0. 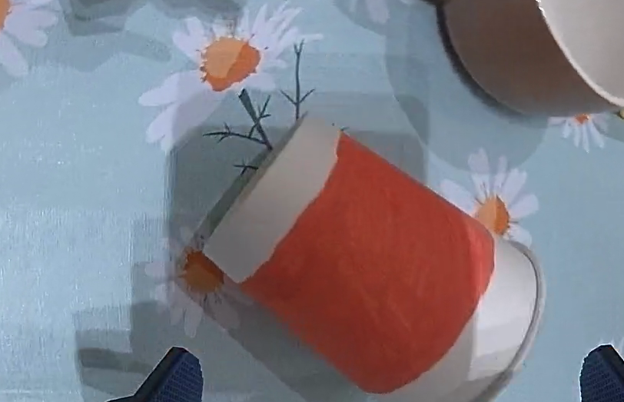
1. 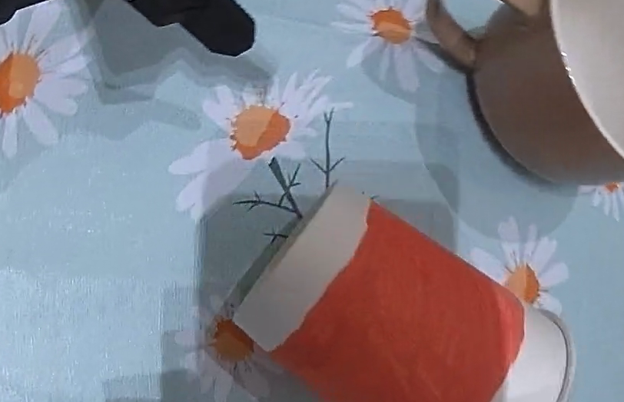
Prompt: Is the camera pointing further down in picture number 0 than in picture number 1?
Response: yes

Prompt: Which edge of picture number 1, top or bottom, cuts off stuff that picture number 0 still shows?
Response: bottom

